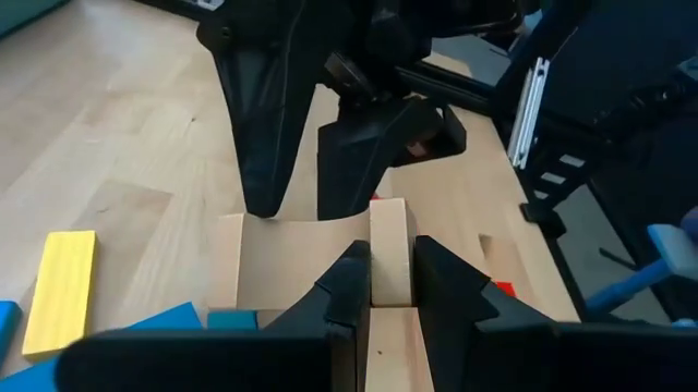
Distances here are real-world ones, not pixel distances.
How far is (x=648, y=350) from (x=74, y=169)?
0.323m

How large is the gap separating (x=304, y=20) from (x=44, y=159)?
25.0 cm

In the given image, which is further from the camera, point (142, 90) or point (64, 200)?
point (142, 90)

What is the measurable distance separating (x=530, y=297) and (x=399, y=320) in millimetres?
142

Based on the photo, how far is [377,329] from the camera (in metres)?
0.253

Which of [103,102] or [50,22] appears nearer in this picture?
[103,102]

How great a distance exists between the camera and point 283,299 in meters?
0.112

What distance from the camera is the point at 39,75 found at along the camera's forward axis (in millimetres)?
303

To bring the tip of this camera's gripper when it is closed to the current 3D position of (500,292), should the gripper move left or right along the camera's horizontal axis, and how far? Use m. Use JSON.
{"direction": "right", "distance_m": 0.020}

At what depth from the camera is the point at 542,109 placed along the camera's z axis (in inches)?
23.90

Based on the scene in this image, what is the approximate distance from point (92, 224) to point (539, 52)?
0.543 m

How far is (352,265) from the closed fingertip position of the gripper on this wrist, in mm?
27

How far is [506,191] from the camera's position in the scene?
42.8 cm

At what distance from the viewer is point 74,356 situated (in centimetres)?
3.5

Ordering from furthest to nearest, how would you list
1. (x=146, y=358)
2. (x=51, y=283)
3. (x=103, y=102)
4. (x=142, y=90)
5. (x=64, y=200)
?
(x=142, y=90)
(x=103, y=102)
(x=64, y=200)
(x=51, y=283)
(x=146, y=358)

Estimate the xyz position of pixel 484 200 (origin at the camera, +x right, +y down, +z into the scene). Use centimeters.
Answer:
(15.0, 0.2, 39.9)

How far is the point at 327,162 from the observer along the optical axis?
17.2 cm

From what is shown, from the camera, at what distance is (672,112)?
1.822 ft

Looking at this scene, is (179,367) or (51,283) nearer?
(179,367)

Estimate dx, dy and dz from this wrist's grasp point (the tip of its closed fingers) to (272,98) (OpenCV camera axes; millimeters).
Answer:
(-37, -53, 10)

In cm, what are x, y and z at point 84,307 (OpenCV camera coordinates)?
(-14.4, 5.9, 18.9)

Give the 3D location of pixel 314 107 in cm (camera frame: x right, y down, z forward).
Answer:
(-4.3, -10.7, 41.0)

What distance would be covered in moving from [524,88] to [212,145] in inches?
16.67

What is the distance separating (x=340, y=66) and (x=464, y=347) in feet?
0.432

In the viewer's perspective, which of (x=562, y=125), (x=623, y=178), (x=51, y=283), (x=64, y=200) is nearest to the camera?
(x=51, y=283)

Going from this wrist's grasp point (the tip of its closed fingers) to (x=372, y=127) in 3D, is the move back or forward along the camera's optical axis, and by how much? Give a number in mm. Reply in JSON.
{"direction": "forward", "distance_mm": 55}

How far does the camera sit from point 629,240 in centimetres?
198.9
